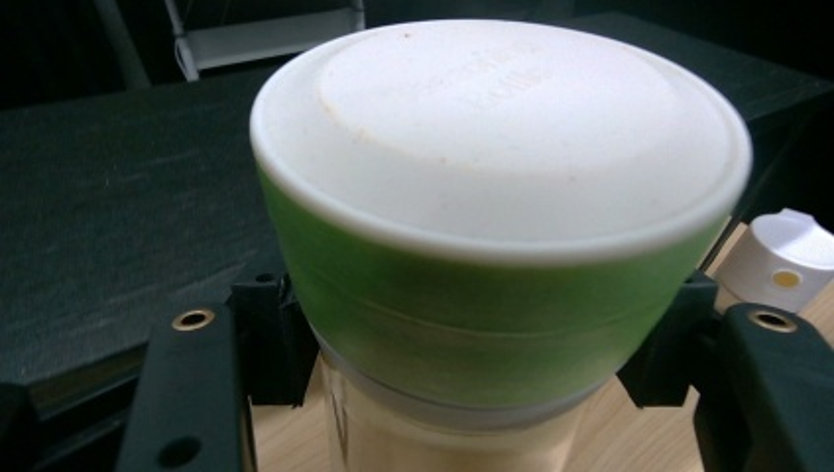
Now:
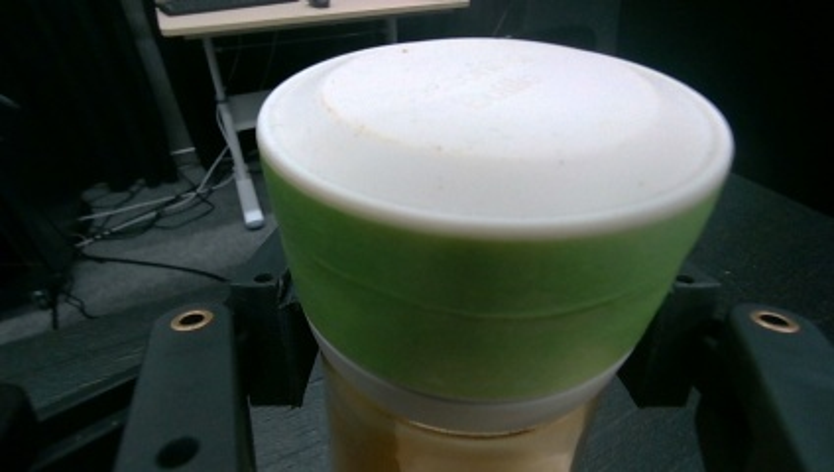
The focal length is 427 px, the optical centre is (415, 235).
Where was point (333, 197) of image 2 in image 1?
moved
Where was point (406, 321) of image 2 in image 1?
on the gripper
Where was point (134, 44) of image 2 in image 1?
out of view
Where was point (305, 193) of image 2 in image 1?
moved
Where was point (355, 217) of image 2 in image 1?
moved
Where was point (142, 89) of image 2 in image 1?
[91, 21]
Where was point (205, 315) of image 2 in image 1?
on the gripper
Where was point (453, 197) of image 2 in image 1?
moved
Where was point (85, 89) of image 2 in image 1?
[24, 18]
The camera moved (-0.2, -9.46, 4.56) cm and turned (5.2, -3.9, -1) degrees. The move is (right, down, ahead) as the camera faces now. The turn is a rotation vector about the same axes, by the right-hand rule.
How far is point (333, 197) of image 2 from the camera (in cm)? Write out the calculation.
Same point in image 1: it moved, so can't triangulate
Depth by eye: about 5.1 cm
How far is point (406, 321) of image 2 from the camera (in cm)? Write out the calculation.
Same point in image 1: it moves with the camera, so can't triangulate
Depth by eye: about 5.7 cm
